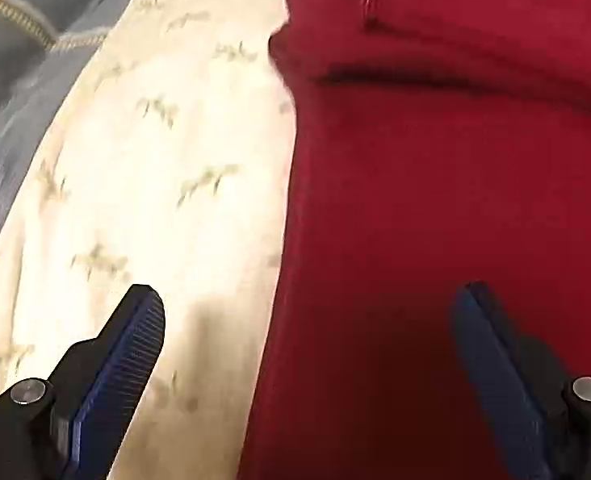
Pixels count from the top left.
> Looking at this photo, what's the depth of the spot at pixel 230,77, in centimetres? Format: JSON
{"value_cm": 21}
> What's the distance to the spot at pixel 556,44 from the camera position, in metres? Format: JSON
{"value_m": 0.18}
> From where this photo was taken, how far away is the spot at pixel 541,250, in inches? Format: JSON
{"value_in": 6}
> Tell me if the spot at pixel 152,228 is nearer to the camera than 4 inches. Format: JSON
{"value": false}
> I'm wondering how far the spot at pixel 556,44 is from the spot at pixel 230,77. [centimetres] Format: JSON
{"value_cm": 15}
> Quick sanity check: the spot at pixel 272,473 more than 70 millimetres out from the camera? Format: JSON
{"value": true}
